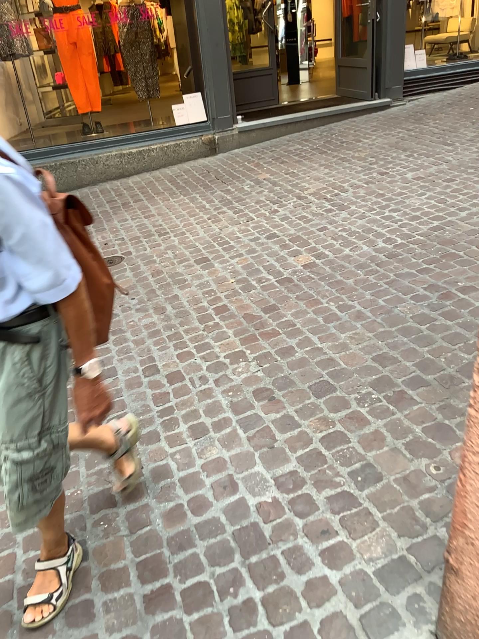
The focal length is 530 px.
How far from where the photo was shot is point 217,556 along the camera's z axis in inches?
61.5

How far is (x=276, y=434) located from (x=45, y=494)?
91 cm

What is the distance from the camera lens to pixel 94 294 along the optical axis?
4.20 feet

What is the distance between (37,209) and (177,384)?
1.41 m

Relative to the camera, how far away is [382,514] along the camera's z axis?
1.59m

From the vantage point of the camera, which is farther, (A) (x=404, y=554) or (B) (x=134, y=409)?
(B) (x=134, y=409)

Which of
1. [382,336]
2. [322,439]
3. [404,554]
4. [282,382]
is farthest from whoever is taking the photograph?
[382,336]

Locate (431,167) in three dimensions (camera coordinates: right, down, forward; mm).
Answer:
(1638, -1231, 4508)

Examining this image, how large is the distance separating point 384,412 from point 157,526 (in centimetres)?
91

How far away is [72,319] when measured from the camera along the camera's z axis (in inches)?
48.0

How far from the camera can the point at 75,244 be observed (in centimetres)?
120

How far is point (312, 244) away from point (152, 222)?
1.51m

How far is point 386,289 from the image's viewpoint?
2.81 meters

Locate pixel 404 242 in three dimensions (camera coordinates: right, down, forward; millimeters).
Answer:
(1025, -435, 3289)

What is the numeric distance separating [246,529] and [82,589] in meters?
0.50

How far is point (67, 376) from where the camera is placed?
1.26 meters

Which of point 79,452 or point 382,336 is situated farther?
point 382,336

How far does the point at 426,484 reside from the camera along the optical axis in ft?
5.43

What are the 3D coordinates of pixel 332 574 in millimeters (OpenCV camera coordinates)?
(255, 713, 1451)

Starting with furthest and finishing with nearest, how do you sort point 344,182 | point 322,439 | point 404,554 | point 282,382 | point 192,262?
point 344,182 > point 192,262 > point 282,382 > point 322,439 > point 404,554

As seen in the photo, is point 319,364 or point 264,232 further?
point 264,232

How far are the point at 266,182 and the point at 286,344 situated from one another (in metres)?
2.72

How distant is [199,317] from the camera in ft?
9.47
